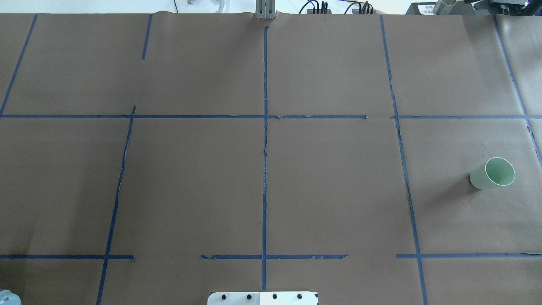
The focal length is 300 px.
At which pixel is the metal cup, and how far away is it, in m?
(442, 7), 1.074 m
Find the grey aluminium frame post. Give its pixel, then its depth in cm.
(264, 9), 99.4 cm
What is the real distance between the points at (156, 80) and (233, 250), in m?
0.58
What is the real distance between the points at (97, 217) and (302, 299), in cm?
56.9
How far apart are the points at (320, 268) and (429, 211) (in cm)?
33.4
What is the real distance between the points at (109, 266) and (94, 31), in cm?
77.2
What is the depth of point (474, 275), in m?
0.74
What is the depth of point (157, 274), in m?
0.74
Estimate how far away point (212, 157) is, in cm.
85.1
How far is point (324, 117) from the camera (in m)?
0.90
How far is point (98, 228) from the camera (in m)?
0.77
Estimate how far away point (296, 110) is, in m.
0.90
